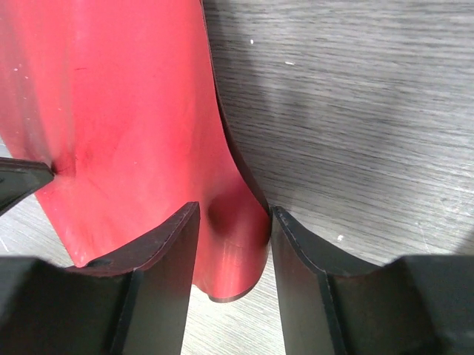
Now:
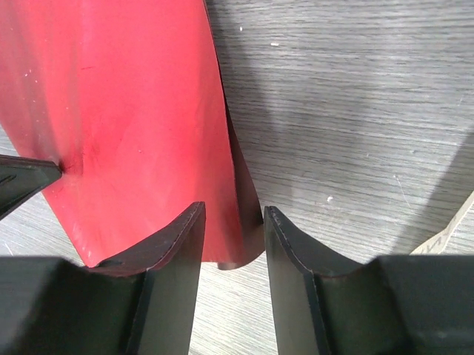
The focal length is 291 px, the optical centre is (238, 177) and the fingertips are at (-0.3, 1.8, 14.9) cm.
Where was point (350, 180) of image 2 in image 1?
[365, 221]
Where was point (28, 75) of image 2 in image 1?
[18, 70]
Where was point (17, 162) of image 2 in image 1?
[5, 164]
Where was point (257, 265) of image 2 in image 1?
[256, 293]
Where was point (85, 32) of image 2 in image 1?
[78, 31]
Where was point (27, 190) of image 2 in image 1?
[16, 194]
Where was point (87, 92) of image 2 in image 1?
[80, 95]
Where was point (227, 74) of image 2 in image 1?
[233, 91]
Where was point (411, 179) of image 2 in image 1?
[436, 228]
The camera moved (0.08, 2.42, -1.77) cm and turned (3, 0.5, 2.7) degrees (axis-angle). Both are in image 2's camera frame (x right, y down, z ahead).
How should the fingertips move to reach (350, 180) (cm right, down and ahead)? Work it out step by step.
In image 1: (365, 221)
Lens distortion: small
Corrected for the turn = (365, 221) rotated by (-3, -0.5, -2.7) degrees = (365, 230)
Parallax in y = 230 - 180 = 50 px
Pixels from centre = 230 - 177 = 53 px
Depth = (focal length * move down - pixels from centre * move ahead) / parallax = (291 * 2.42 - 53 * (-1.77)) / 50 = (704.22 - (-93.81)) / 50 = 798.03 / 50 = 16.0 cm
Right of the camera = (x - centre x) * depth / focal length = (350 - 238) * 16.0 / 291 = 6.2 cm
Down from the camera = (y - centre y) * depth / focal length = (180 - 177) * 16.0 / 291 = 0.2 cm
From the fingertips = (right, down, depth) - fingertips = (6.2, 0.2, 16.0) - (-0.3, 1.8, 14.9) = (6.5, -1.6, 1.1) cm
Is that point where the fingertips would close? no
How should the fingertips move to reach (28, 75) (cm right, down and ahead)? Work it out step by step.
In image 1: (18, 70)
Lens distortion: small
Corrected for the turn = (18, 70) rotated by (-3, -0.5, -2.7) degrees = (13, 97)
Parallax in y = 97 - 75 = 22 px
Pixels from centre = 97 - 177 = -80 px
Depth = (focal length * move down - pixels from centre * move ahead) / parallax = (291 * 2.42 - (-80) * (-1.77)) / 22 = (704.22 - 141.6) / 22 = 562.62 / 22 = 25.6 cm
Right of the camera: about -18.7 cm
Down from the camera: about -9.0 cm
From the fingertips = (right, down, depth) - fingertips = (-18.7, -9.0, 25.6) - (-0.3, 1.8, 14.9) = (-18.4, -10.8, 10.7) cm
Is that point where the fingertips would close? no
